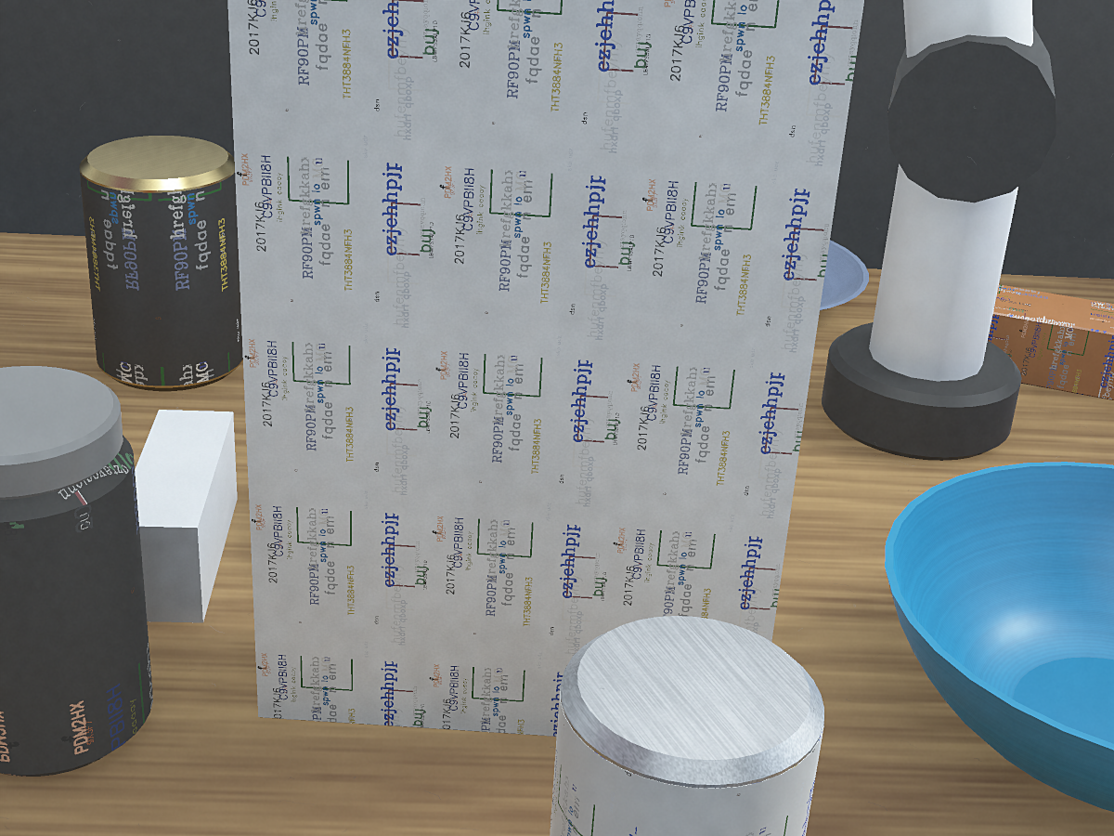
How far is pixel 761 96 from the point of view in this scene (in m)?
0.447

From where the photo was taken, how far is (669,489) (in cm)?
50.8

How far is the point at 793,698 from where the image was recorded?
38.6 centimetres

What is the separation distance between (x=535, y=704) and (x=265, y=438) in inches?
5.34

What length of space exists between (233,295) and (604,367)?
1.113ft

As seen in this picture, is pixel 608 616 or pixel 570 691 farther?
pixel 608 616

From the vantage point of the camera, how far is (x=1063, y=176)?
1060 millimetres

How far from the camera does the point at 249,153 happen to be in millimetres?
460

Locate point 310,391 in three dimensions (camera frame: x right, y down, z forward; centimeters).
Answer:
(-7.8, -0.8, 49.6)

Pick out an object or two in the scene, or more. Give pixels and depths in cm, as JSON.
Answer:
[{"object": "can", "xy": [162, 261], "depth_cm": 74.0}]

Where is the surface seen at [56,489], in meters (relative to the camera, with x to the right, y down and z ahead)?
(-0.153, 0.022, 0.478)

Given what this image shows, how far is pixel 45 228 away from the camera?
41.68 inches

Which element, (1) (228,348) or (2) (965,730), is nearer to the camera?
(2) (965,730)

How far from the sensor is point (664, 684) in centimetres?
38.8

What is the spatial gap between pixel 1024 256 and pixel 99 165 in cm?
64.3

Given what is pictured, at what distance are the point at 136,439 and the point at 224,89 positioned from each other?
1.192 feet

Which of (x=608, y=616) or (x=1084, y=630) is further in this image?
(x=1084, y=630)

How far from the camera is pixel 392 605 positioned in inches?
20.98
